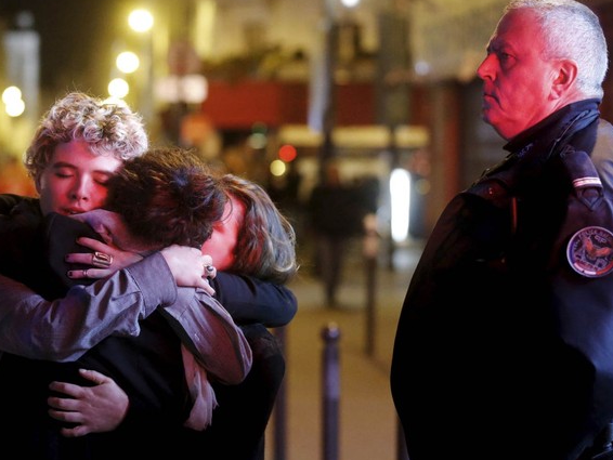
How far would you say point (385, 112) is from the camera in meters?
22.4

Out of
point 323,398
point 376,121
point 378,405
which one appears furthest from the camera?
point 376,121

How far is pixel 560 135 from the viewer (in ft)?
8.77

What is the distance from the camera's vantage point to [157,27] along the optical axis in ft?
185

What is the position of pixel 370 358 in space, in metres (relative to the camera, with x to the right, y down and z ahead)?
(0.64, 1.28, 11.43)

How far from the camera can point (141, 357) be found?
2.66 metres

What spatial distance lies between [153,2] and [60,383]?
163 feet

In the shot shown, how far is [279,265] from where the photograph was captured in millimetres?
3104

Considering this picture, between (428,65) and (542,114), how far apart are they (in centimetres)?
1757

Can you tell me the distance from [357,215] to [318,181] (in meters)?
3.12

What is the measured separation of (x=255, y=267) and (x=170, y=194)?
501 millimetres

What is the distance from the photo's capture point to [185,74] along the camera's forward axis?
17.3m

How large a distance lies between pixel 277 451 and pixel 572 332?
5126mm

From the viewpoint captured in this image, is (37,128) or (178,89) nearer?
(37,128)

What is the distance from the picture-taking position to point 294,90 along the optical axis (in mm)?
31857

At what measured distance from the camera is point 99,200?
9.19 feet

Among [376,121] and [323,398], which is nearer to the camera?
[323,398]

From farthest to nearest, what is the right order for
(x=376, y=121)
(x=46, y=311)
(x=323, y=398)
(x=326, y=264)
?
(x=376, y=121)
(x=326, y=264)
(x=323, y=398)
(x=46, y=311)

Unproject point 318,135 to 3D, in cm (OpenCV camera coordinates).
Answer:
(38, -288, 3511)

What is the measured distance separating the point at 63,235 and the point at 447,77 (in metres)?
18.9

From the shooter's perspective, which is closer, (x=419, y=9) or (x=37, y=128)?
(x=37, y=128)

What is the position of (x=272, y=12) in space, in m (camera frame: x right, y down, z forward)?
(-1.26, -8.03, 42.43)

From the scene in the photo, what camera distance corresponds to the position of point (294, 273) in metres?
3.19
